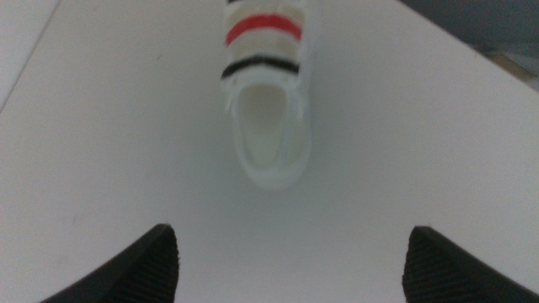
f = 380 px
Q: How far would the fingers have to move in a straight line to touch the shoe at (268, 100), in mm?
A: 138 mm
